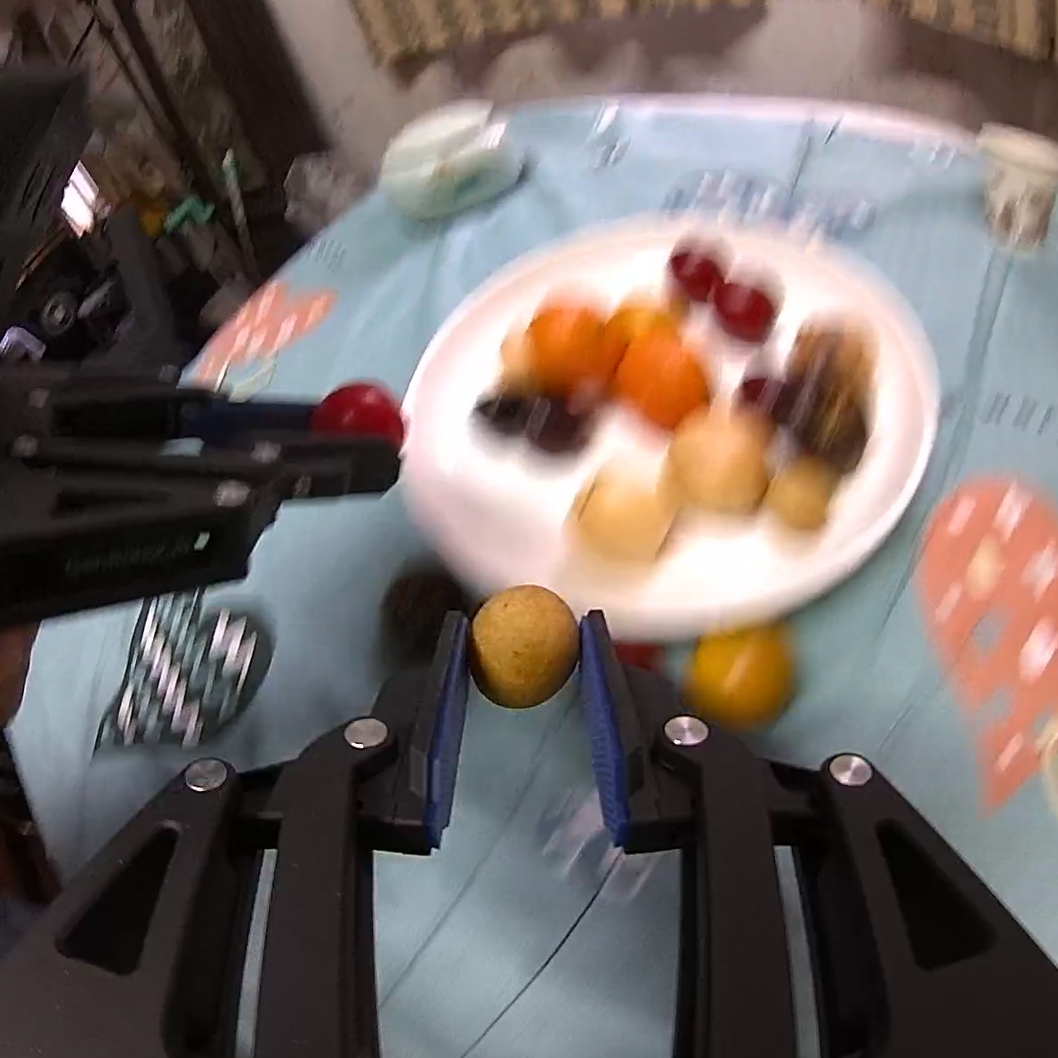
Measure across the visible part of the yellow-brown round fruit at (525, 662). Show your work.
Physical size: about 2.7 cm
Edge pixels: (516, 587), (532, 708)
Size in the image = sqrt((532 - 516)^2 + (708 - 587)^2) = 122 px
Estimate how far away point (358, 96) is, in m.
1.168
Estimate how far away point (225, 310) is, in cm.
196.5
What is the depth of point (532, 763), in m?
0.186
